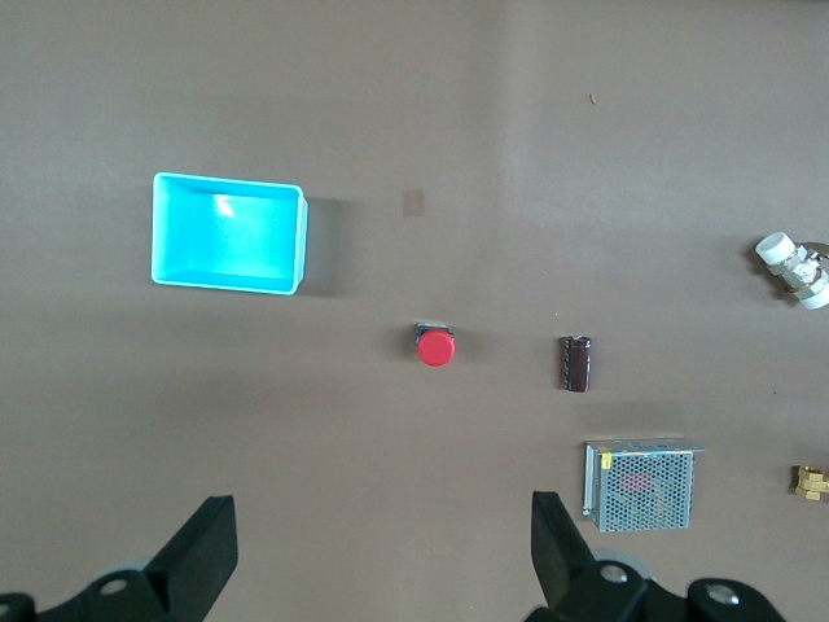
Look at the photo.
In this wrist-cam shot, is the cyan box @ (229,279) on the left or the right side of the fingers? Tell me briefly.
left
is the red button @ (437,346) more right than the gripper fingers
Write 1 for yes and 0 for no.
1
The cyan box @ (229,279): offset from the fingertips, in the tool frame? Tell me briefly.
It's 19.4 cm left, 6.9 cm up and 38.5 cm forward.
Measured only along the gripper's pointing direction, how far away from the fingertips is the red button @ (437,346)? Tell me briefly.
35.2 cm or so.
